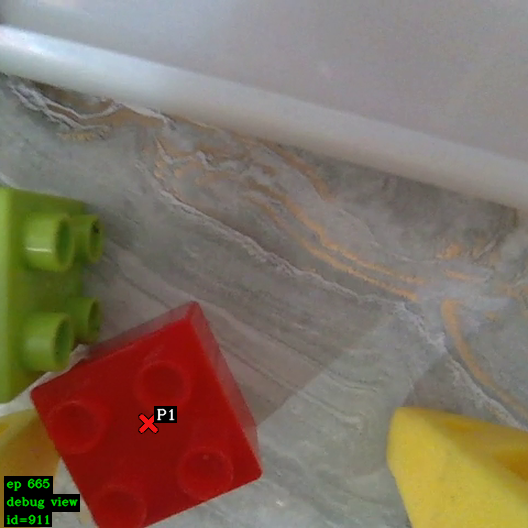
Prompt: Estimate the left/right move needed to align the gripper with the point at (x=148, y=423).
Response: 1.3cm left

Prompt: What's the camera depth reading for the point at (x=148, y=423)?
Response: 7.2cm

